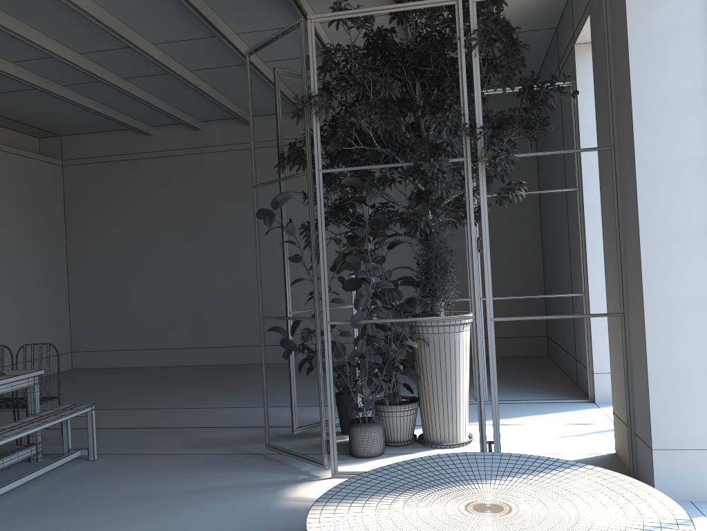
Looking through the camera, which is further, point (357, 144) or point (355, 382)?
point (355, 382)

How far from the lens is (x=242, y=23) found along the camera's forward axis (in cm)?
682

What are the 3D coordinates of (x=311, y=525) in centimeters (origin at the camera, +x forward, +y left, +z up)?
(274, 19, -116)

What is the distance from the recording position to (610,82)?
416cm

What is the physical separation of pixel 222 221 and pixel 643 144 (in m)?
8.16

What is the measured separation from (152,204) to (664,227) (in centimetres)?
921

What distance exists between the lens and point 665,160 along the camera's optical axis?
374 centimetres

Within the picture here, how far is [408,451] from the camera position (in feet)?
16.6

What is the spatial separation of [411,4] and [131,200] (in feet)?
26.6

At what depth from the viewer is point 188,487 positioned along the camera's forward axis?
4.45m

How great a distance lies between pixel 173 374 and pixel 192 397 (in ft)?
7.37

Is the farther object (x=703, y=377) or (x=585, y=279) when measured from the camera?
(x=585, y=279)

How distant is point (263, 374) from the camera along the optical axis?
513 centimetres

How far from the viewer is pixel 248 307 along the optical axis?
10.7 meters

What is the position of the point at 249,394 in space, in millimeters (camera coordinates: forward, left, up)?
(7918, 1348, -1665)

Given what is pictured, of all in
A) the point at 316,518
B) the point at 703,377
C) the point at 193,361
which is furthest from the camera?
the point at 193,361

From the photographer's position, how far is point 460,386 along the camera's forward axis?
5119 mm

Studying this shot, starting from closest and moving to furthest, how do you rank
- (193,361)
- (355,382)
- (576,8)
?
(355,382) → (576,8) → (193,361)

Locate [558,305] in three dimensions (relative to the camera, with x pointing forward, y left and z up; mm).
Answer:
(8489, -2843, -551)

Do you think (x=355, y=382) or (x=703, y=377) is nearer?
(x=703, y=377)

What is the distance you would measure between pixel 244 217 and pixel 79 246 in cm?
323

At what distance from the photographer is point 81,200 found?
11.3 meters

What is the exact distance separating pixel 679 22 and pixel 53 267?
34.2 ft
